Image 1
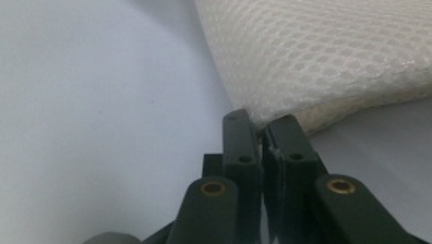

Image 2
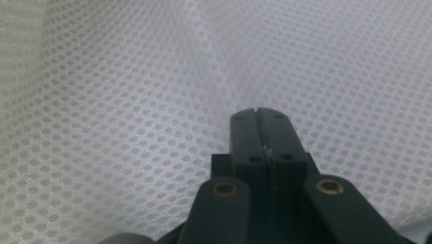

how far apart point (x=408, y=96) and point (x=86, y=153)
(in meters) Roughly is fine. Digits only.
0.13
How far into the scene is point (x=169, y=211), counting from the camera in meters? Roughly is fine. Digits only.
0.10
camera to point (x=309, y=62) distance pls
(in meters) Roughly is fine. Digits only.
0.15
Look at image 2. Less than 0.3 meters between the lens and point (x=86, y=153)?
Yep
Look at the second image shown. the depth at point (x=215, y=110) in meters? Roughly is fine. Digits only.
0.13
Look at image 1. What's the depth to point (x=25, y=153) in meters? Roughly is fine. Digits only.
0.13
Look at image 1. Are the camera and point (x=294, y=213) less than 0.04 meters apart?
Nope
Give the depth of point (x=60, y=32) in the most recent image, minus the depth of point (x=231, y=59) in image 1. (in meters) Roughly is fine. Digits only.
0.03
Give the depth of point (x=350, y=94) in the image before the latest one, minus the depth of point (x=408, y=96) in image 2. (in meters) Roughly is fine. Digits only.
-0.04
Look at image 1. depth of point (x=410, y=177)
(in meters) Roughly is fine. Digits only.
0.11
